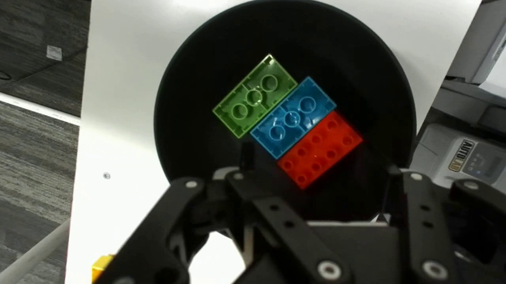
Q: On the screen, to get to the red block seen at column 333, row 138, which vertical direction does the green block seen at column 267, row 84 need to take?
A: down
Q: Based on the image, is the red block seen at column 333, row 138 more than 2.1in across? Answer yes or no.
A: no
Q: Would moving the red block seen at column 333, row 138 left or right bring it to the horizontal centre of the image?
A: left
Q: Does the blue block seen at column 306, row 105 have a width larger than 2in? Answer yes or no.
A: no
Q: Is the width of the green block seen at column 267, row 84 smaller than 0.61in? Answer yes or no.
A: no
